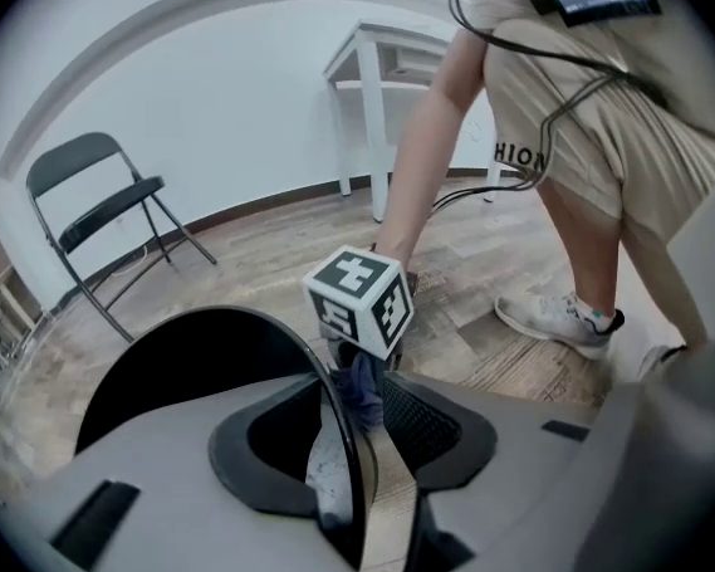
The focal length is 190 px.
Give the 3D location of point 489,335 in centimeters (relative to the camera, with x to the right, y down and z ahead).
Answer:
(27.9, 10.5, 35.0)

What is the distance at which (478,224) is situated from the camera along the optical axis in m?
0.712

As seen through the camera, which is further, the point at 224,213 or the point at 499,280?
the point at 224,213

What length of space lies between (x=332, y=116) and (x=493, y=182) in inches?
40.07

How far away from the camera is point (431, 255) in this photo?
1.871 feet

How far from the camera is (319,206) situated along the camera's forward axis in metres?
1.033

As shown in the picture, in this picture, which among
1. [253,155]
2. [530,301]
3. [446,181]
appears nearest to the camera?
[530,301]

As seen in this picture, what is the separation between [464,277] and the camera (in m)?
0.484

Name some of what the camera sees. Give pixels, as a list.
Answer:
- thin bin wall [354,469]
- folding chair [102,211]
- white table [385,60]

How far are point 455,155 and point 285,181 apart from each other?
52.59 inches

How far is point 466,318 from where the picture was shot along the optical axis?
386 mm

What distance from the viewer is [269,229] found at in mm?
876

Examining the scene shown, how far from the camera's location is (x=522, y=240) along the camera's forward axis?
60.5 centimetres

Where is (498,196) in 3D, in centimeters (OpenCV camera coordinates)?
(91.5, -57.4, 99.2)

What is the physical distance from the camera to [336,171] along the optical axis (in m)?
1.133

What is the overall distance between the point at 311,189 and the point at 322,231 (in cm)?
57.2

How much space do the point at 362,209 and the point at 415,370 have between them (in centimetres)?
82.4

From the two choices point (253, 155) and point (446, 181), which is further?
point (446, 181)
